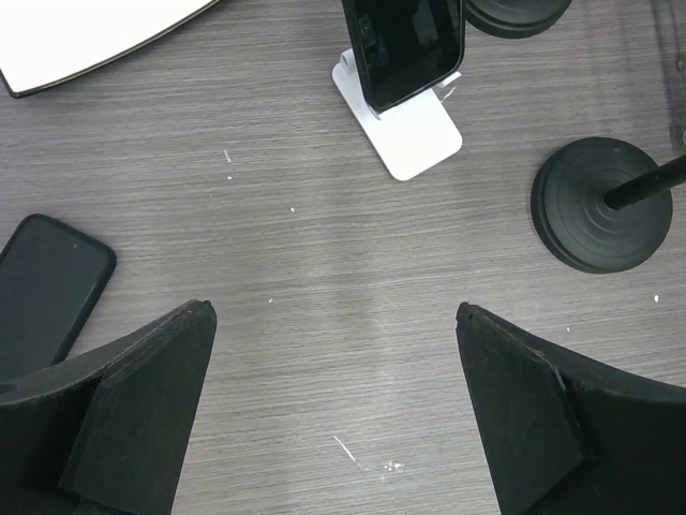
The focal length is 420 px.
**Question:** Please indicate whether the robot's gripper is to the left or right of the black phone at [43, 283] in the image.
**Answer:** Right.

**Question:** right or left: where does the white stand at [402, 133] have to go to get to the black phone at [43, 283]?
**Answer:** Left.

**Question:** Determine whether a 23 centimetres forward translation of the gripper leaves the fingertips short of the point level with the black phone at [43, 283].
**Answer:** No.

